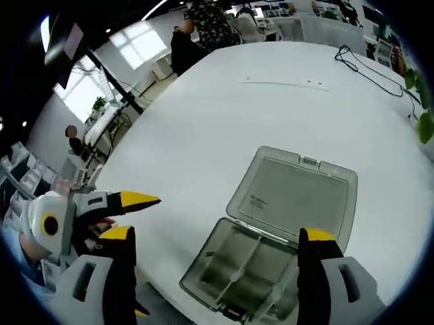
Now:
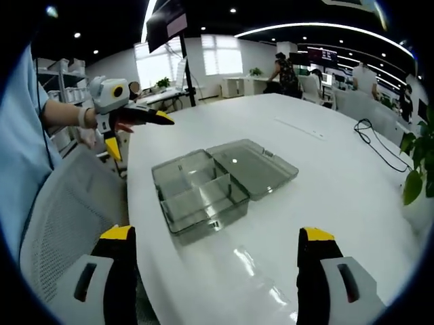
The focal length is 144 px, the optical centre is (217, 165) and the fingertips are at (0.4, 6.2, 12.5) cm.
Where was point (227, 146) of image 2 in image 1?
[249, 182]
